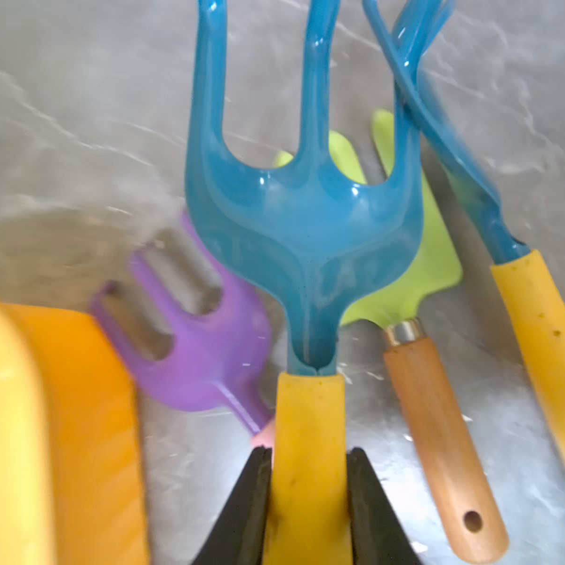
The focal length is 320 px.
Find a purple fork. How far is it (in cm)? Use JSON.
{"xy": [205, 375], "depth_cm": 14.4}
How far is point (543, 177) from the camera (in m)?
0.15
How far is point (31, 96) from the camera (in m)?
0.20
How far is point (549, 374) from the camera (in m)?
0.12
